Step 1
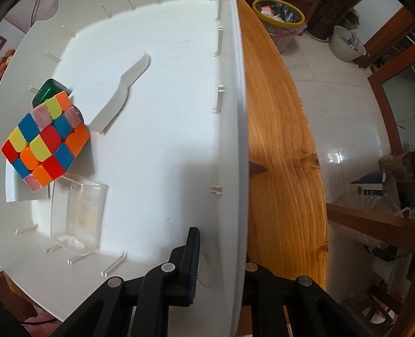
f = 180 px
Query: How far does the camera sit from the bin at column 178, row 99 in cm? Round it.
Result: 14
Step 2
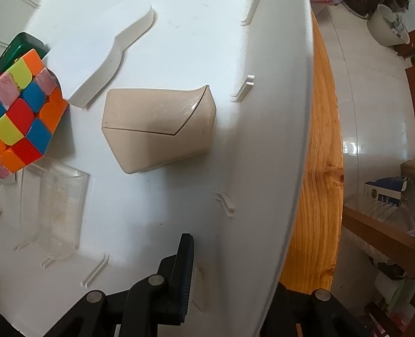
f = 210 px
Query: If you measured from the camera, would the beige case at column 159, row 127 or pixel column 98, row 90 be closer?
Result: beige case at column 159, row 127
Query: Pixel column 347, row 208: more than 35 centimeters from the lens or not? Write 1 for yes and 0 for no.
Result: 1
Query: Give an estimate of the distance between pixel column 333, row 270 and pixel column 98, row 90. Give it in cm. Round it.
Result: 24
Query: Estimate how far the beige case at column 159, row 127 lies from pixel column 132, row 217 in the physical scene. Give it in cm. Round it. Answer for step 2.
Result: 7
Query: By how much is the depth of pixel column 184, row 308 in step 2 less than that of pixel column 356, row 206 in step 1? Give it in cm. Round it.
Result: 56
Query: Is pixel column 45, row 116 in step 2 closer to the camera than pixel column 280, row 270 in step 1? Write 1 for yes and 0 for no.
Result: 1
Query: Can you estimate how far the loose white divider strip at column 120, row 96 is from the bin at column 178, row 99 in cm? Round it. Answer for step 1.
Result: 5
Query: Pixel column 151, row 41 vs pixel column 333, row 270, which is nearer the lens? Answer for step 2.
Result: pixel column 151, row 41
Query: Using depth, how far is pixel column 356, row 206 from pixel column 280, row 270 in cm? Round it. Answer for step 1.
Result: 83
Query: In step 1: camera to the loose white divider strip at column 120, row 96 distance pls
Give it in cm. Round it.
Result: 14
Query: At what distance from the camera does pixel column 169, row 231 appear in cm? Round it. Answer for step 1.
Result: 13
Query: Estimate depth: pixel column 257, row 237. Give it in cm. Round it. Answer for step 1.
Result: 13
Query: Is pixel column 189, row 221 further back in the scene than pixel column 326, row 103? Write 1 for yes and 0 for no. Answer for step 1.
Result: 0
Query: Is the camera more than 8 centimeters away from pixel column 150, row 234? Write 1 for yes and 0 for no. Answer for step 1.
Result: 1
